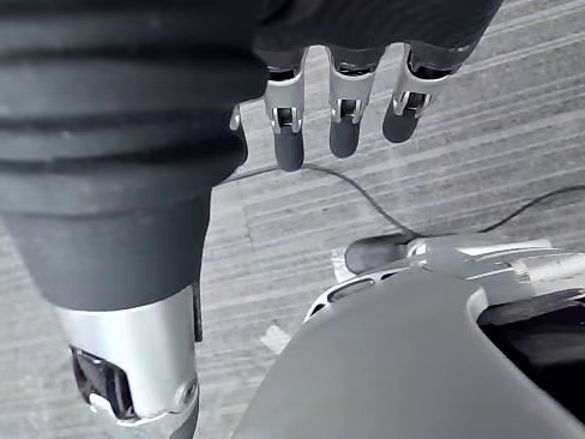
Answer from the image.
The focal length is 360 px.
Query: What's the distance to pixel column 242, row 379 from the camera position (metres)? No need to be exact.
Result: about 0.64 m
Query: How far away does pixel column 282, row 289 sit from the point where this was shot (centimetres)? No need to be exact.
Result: about 64 cm
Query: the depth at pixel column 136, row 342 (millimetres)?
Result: about 67 mm
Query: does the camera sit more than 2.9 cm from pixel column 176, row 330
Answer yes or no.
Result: yes
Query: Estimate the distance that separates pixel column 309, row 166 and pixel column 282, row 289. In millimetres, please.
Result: about 227 mm
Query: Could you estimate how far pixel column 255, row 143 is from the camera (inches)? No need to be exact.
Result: about 27 in
